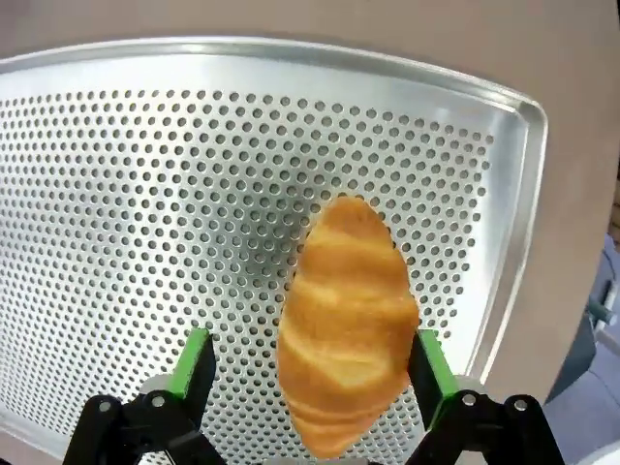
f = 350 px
Taking depth into account, the croissant at pixel <344, 339> and the perforated tray at pixel <146, 174> are 12 cm apart.
The distance separating the spot at <564, 40> and the spot at <400, 83> is roughly 12 cm.
The perforated tray at pixel <146, 174> is at a depth of 16 cm.
The z-distance from the camera to the spot at <199, 21> is 14 cm.
Measured from the camera, the closer of the croissant at pixel <344, 339> and the spot at <36, 350> is the croissant at pixel <344, 339>.
The direct distance between the spot at <469, 95> and the spot at <345, 119> works out to 7 cm.
